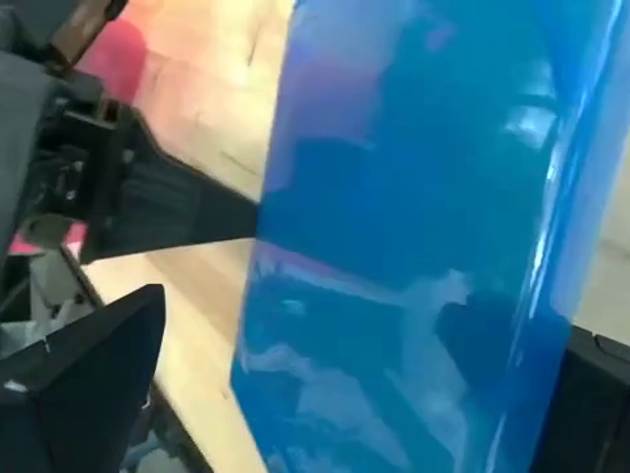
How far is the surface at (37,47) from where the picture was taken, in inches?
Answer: 5.7 in.
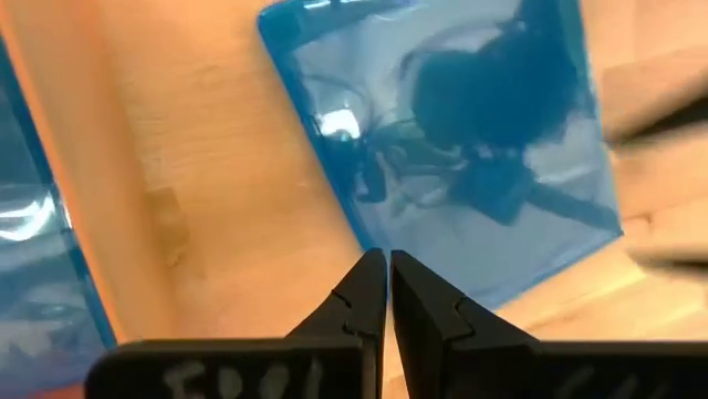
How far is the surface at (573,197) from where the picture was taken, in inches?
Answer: 7.8 in.
